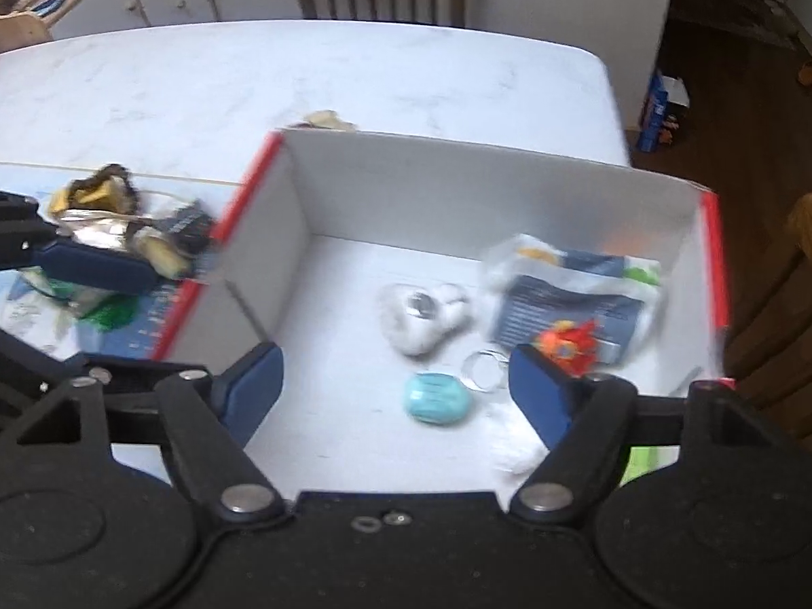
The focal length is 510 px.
[request] For the log: distance between the teal keychain at (434, 400) and the orange toy at (569, 345) (inches)? A rough figure will do. Just the number.
[reply] 3
